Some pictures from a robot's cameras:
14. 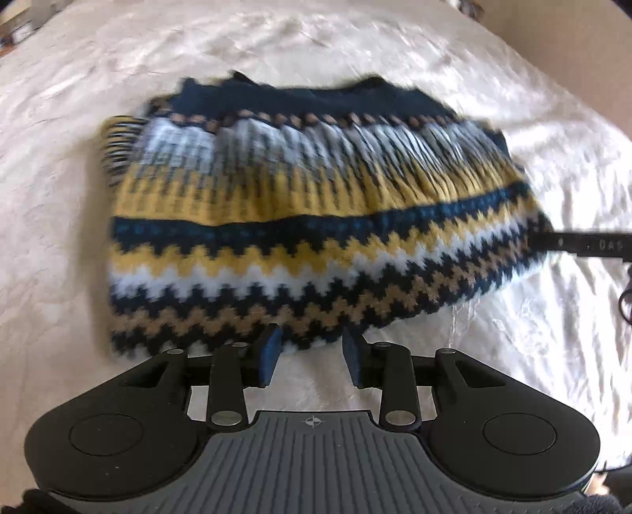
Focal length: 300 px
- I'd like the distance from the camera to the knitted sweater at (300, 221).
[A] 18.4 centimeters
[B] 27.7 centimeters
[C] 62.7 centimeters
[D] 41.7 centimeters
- [A]
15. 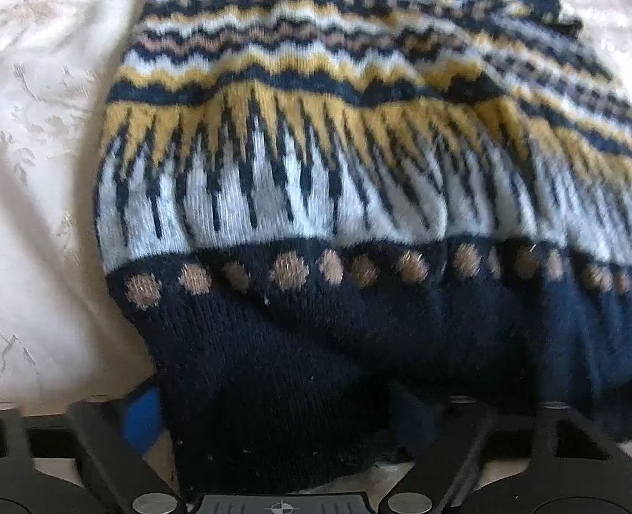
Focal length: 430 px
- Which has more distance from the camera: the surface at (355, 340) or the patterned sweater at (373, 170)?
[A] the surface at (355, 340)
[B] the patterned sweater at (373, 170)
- [B]
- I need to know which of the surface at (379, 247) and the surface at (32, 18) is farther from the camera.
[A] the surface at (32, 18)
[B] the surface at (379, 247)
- [A]
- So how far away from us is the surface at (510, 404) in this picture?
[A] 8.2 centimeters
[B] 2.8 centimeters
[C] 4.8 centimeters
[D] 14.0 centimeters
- [D]
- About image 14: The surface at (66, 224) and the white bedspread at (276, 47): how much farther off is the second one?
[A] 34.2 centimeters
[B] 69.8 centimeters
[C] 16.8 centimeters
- [C]
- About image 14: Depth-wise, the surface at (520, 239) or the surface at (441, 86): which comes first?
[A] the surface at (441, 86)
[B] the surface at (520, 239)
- [B]
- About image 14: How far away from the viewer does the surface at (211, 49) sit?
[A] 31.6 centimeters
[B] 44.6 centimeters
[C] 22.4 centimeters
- [A]
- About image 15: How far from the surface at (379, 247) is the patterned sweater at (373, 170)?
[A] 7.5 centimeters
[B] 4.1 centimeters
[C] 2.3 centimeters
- [B]
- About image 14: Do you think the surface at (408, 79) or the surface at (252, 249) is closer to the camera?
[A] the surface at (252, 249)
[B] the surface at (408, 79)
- [A]
